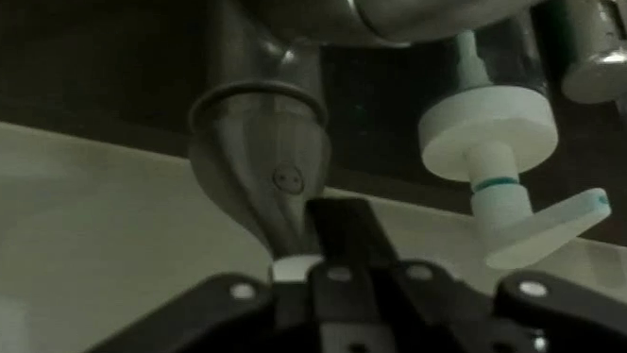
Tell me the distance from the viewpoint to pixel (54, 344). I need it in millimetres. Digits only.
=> 281
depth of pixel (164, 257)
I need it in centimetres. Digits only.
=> 31.9
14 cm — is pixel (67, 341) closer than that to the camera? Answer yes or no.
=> no
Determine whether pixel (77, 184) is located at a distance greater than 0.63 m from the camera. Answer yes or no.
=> no
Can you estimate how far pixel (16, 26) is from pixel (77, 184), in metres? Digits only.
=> 0.081
